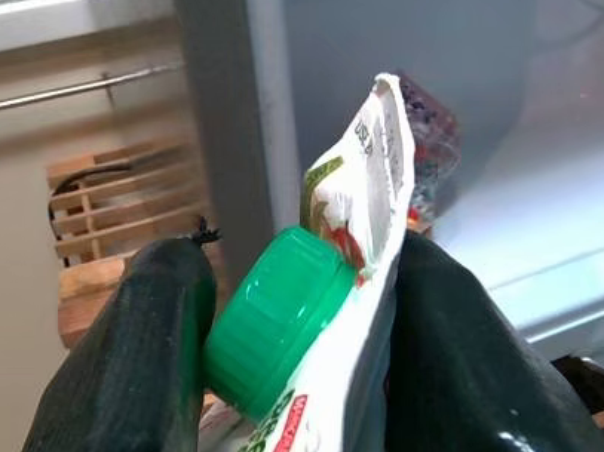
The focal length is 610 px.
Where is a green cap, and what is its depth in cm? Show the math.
Pixel: (291, 295)
Edges: (221, 396), (326, 243)
Apparent size = sqrt((326 - 221)^2 + (396 - 243)^2) = 186 px
Real size: about 2.5 cm
Distance = focal length * real size / apparent size = 610 * 2.5 / 186 = 8.2 cm
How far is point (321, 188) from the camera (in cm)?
10.1
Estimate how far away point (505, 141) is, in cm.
48.2
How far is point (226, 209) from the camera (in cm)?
21.7
